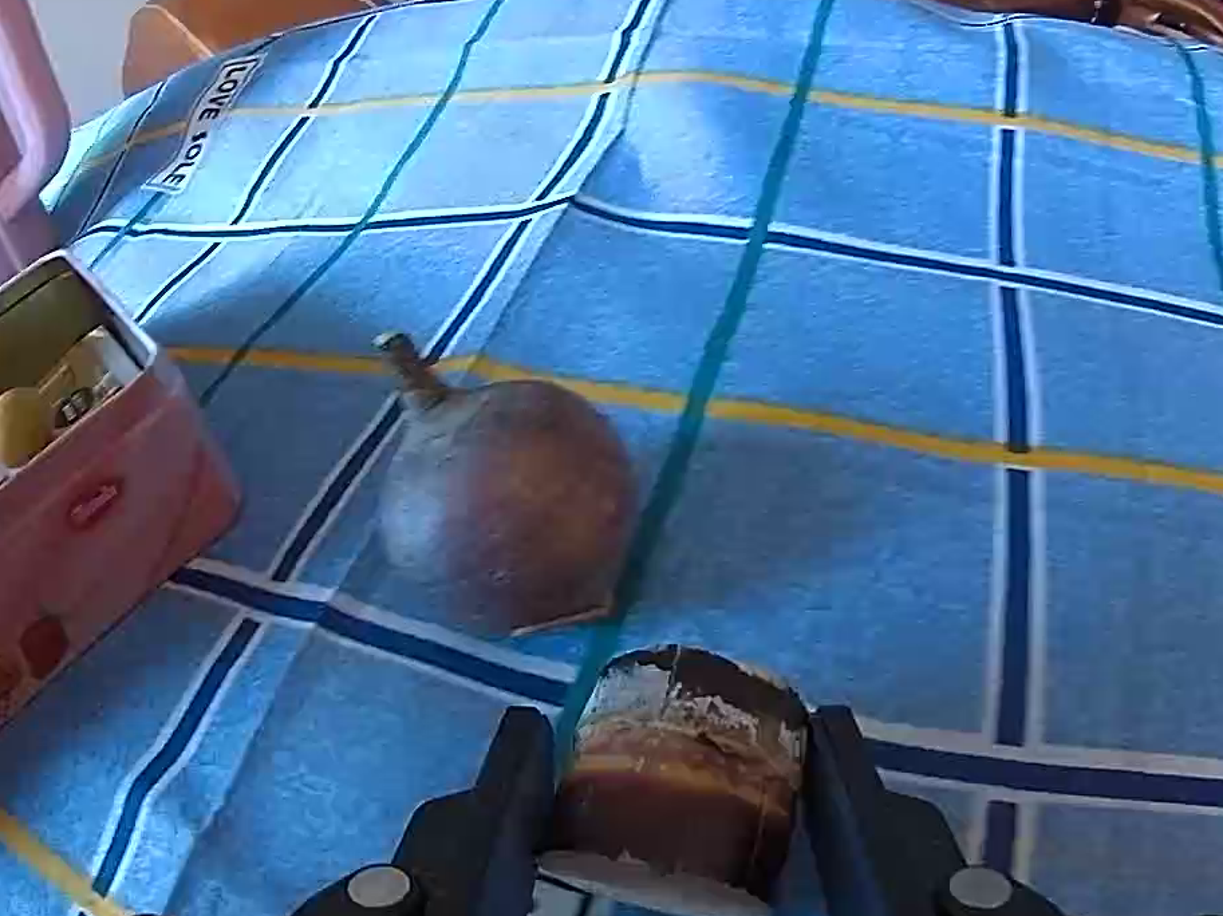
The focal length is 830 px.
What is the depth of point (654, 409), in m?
0.196
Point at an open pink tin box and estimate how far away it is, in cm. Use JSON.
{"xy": [31, 559], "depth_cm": 14.3}
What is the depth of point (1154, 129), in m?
0.241
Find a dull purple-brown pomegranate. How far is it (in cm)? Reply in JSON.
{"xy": [508, 504], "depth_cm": 13.3}
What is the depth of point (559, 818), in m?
0.097
